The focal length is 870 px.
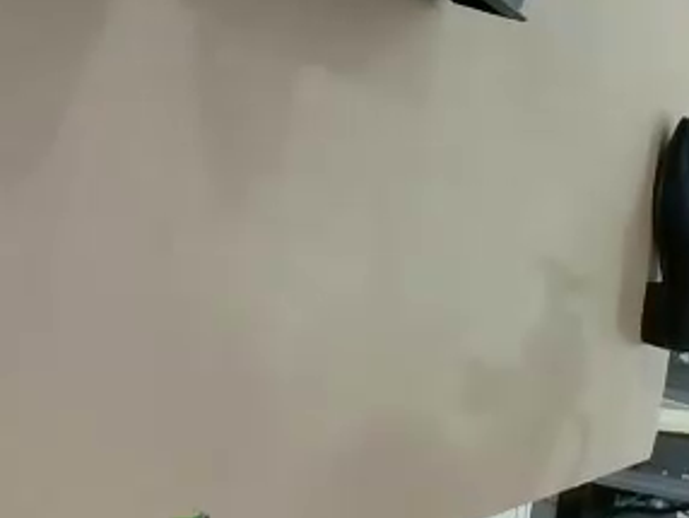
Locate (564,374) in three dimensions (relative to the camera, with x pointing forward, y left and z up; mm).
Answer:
(796, -205, -109)

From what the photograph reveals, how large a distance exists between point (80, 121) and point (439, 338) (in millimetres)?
327

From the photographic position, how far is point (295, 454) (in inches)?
19.37

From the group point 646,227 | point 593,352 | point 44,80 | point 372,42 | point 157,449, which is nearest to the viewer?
point 44,80

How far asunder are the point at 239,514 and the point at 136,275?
0.500 feet

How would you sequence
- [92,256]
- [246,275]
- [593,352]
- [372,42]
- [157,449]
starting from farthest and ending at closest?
[593,352] → [372,42] → [246,275] → [157,449] → [92,256]

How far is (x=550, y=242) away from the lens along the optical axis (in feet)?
2.417

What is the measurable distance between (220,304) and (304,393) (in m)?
0.089

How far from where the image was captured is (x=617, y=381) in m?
0.923

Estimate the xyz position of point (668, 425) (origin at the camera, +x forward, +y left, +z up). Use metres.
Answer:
(1.455, -0.569, -0.296)

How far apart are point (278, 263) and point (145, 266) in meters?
0.091

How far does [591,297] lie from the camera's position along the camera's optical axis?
0.826 meters

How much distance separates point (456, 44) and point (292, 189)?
18.9 cm

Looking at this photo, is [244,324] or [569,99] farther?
[569,99]

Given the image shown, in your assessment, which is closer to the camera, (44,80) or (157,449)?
(44,80)

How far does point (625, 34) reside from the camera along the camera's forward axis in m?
0.835

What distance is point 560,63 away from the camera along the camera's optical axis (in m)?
0.714

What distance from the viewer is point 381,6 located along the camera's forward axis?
20.05 inches

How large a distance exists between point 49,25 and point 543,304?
516 millimetres

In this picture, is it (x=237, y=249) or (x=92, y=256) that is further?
(x=237, y=249)

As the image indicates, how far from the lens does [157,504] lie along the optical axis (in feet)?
1.348

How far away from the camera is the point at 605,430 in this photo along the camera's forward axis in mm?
912

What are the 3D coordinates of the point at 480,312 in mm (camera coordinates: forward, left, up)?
(650, -102, -40)
